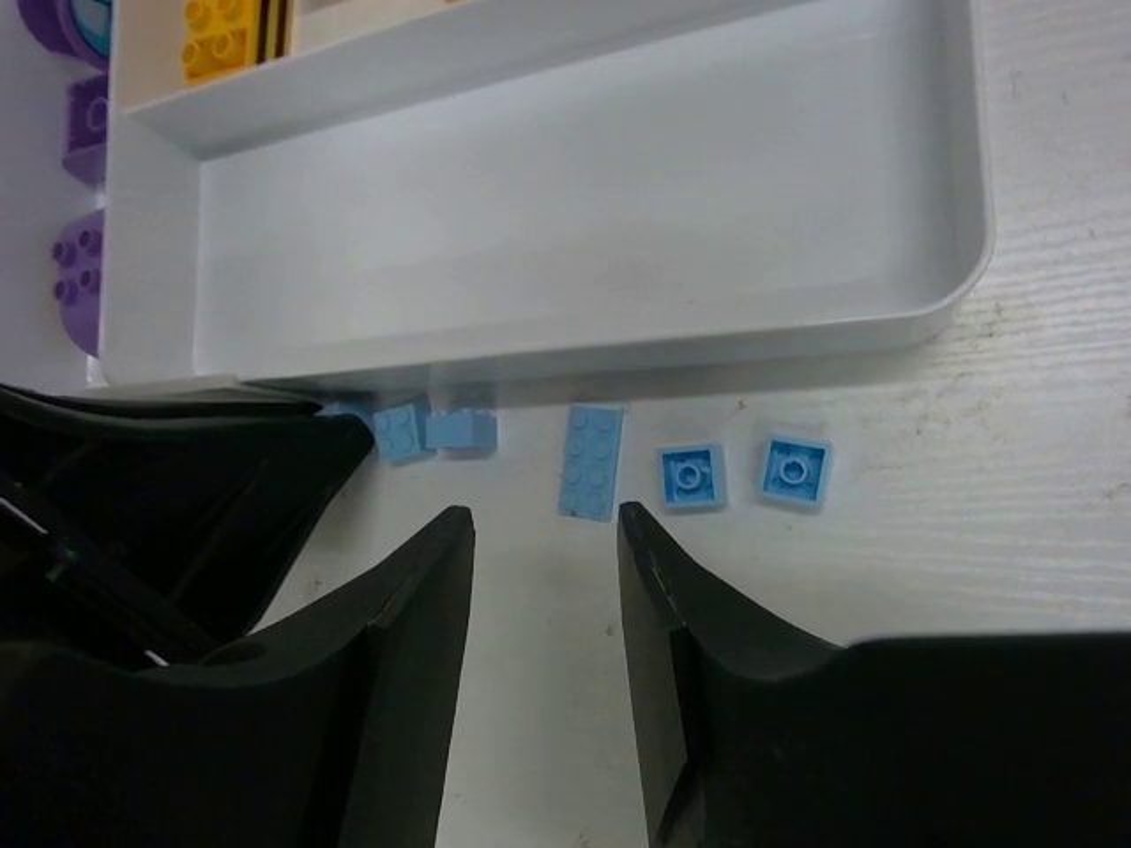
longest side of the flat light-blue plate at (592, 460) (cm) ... 3
